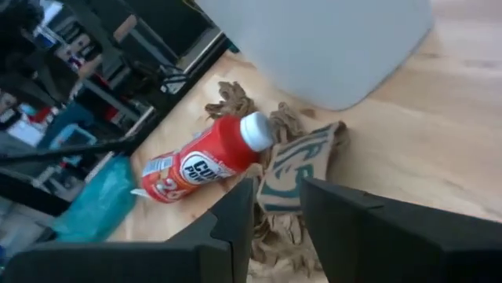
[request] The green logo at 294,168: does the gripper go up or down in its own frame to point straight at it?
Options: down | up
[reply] down
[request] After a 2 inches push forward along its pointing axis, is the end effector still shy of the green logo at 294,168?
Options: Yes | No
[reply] Yes
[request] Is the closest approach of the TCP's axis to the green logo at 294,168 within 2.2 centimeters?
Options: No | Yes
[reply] No
